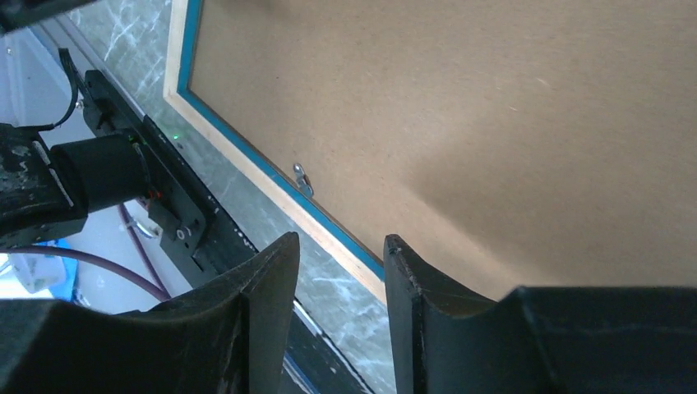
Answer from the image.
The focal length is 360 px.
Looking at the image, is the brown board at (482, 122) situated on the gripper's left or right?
Right.
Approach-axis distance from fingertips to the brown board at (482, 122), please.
About 4.2 centimetres.
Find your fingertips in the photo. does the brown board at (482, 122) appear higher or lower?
Higher.
